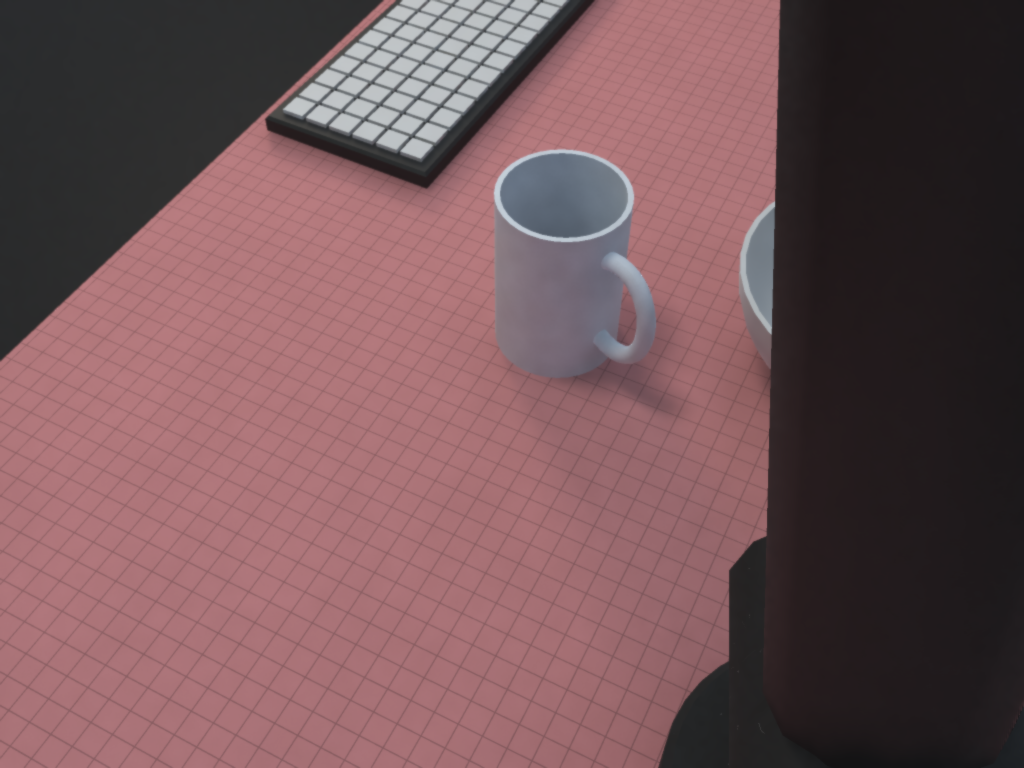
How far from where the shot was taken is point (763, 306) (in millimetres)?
620

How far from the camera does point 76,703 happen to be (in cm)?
49.3

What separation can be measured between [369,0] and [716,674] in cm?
174.2

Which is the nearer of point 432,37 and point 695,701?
point 695,701

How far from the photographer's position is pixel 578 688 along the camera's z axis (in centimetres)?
50.0

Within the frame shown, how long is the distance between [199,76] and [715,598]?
1.556 meters

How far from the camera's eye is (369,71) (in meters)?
0.777

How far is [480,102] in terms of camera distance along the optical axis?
760 millimetres

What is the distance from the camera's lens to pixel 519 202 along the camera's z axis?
0.596m

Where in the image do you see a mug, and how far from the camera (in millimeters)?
(566, 276), 556 millimeters

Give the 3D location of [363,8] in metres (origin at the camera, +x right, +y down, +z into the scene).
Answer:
(-0.267, -0.676, 1.949)

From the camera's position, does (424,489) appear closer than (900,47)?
No

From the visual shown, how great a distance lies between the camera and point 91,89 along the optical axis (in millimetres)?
1789

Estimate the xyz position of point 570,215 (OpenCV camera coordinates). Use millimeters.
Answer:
(33, -96, 614)

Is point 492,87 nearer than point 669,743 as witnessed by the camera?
No

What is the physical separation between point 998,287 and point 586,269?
1.284 feet

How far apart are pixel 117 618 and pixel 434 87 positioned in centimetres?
42.7

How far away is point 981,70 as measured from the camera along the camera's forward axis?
0.142 metres
